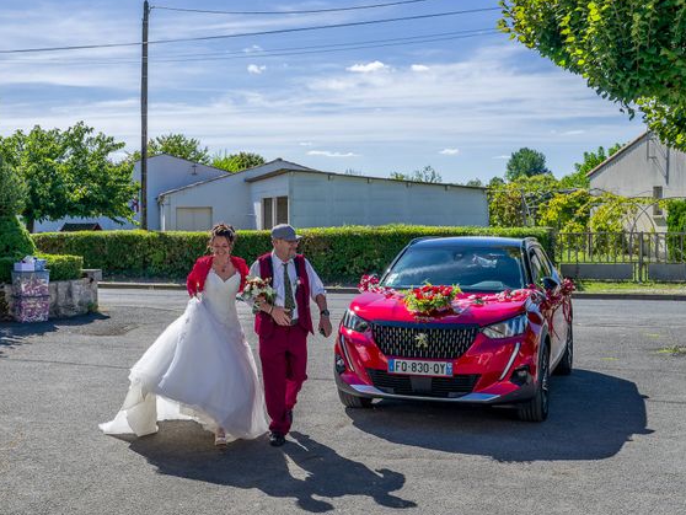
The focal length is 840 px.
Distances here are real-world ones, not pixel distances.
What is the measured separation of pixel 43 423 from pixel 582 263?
65.6 ft

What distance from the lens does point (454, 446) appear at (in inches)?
264

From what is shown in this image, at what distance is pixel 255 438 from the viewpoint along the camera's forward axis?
6872 millimetres

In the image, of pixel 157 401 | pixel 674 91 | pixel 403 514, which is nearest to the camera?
pixel 403 514

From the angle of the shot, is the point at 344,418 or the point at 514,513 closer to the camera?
the point at 514,513

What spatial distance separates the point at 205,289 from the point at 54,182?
3014cm

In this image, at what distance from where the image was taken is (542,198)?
4026 centimetres

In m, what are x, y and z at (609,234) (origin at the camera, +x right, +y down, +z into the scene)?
(7.87, -0.69, 24.75)

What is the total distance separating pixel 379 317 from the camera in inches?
295

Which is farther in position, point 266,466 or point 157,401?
point 157,401

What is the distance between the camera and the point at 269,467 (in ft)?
20.1

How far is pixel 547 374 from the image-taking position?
7.77 metres

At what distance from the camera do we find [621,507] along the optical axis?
524 centimetres

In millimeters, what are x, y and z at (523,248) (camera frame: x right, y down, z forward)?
(1908, -91, 8872)

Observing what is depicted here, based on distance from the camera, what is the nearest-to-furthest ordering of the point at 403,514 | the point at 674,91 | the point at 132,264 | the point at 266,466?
1. the point at 403,514
2. the point at 266,466
3. the point at 674,91
4. the point at 132,264

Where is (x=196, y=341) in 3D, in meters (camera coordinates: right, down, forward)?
(-1.18, 0.67, 6.74)

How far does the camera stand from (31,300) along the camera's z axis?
14.5 metres

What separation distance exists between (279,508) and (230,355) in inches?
71.8

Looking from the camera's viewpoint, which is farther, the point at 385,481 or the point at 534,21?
the point at 534,21

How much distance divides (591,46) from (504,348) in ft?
16.3

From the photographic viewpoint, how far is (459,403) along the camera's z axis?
7.32 meters

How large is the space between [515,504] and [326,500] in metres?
1.20

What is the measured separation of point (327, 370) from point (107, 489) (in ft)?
15.6
